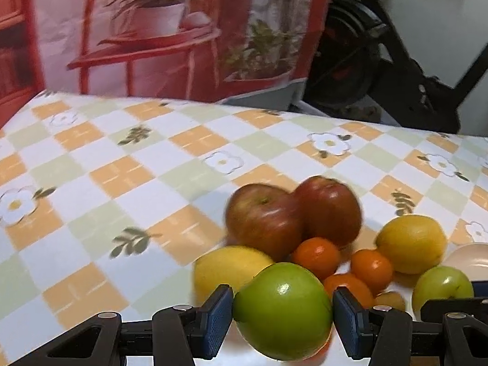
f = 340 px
Of the lemon at x=414, y=242 and the green apple at x=281, y=313, the more distant from the viewpoint is the lemon.
The physical width of the green apple at x=281, y=313 comes out to 4 cm.
Measured point to point, the lemon at x=414, y=242 and the green apple at x=281, y=313 are 19 cm apart.
